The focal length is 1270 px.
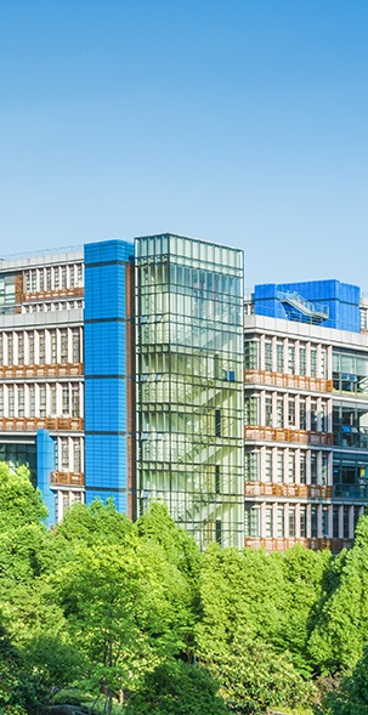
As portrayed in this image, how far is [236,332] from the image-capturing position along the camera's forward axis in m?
76.7

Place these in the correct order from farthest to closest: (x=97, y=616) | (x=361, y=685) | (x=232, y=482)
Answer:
(x=232, y=482), (x=97, y=616), (x=361, y=685)

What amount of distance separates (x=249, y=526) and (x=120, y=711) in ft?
103

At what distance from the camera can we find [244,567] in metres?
54.9

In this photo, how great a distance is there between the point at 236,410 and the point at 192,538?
38.5 feet

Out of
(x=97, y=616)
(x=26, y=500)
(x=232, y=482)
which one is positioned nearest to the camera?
(x=97, y=616)

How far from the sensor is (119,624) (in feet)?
155

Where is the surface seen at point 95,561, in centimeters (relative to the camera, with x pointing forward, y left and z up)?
(4896, 346, -796)

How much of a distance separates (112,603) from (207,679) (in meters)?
5.62

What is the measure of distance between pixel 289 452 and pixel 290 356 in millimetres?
6017

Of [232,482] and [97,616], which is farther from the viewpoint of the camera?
[232,482]

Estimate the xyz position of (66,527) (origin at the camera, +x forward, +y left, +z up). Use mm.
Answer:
(63748, 5978, -8627)

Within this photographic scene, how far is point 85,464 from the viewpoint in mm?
76534

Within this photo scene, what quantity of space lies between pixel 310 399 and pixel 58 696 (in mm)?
31378

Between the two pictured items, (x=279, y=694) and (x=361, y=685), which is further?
(x=279, y=694)

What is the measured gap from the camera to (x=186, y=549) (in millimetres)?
64246

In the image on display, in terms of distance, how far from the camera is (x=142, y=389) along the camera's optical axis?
7474cm

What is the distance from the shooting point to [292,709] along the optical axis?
50.5m

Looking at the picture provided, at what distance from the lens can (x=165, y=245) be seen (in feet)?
243

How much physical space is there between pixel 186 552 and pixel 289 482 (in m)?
15.7

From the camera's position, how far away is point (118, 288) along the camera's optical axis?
7512 cm

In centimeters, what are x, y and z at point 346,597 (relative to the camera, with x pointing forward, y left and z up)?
(5089, -659, -972)

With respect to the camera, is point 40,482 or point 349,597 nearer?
point 349,597
